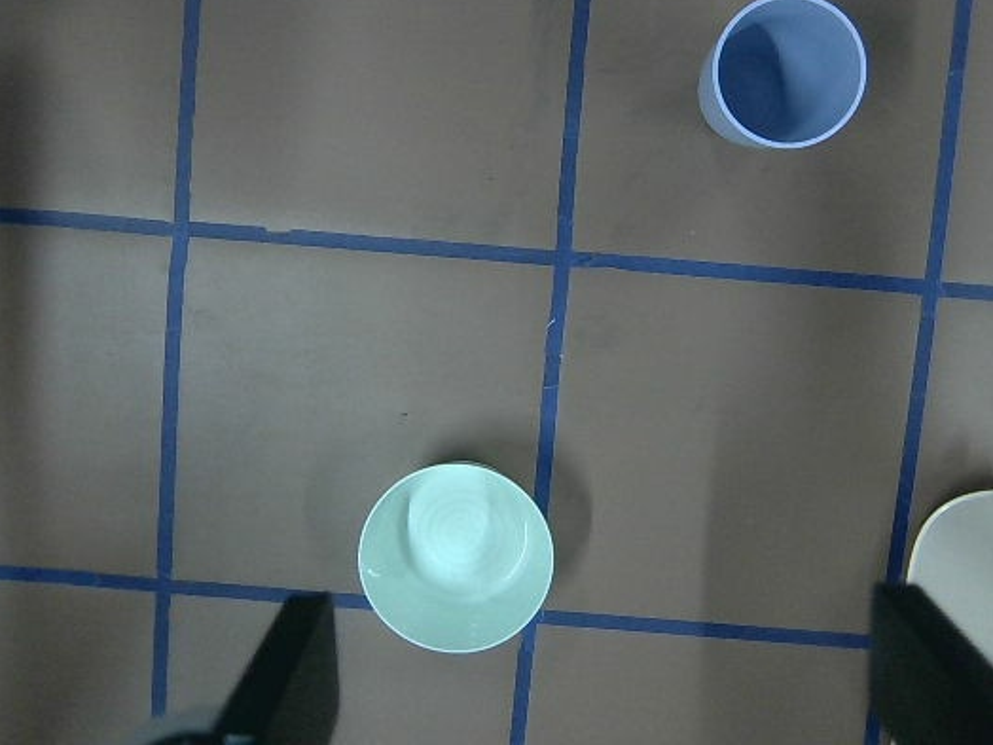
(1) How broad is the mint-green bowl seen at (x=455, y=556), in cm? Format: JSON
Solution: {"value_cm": 11.5}
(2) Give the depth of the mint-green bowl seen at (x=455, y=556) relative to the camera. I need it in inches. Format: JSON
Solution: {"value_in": 22.7}
